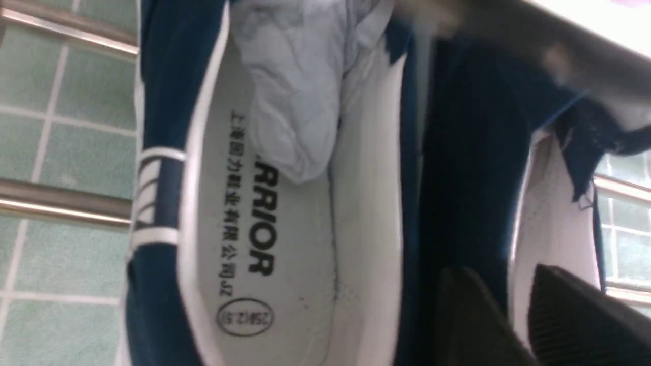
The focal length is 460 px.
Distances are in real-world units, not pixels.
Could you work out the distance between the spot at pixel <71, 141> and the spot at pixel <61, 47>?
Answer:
approximately 4.7 centimetres
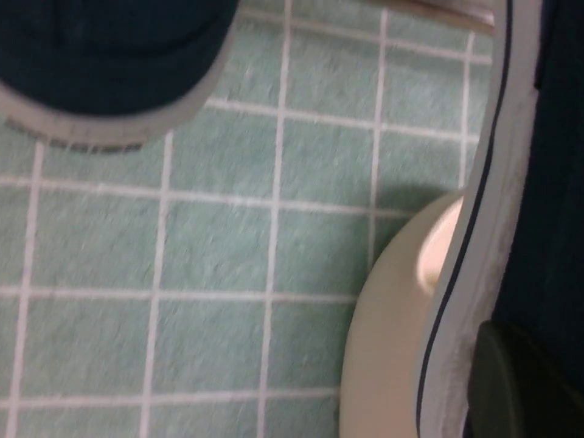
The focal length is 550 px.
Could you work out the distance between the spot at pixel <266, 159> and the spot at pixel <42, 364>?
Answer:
approximately 12.2 centimetres
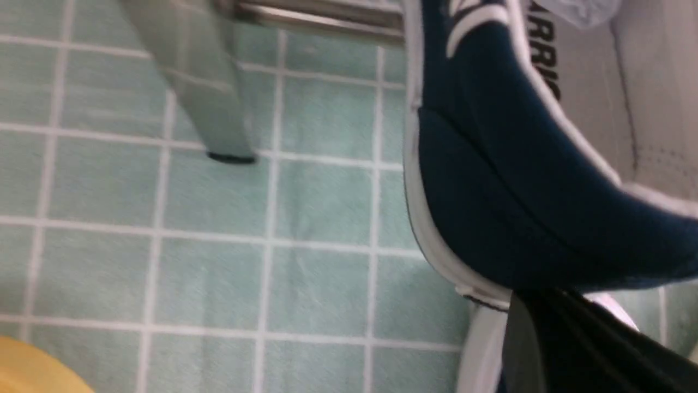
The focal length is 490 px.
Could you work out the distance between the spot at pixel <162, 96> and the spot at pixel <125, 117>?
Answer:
approximately 1.8 centimetres
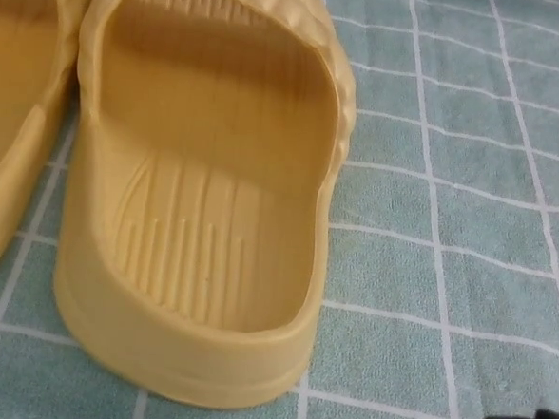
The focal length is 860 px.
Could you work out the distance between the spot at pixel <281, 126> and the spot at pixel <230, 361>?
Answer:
approximately 13.2 centimetres
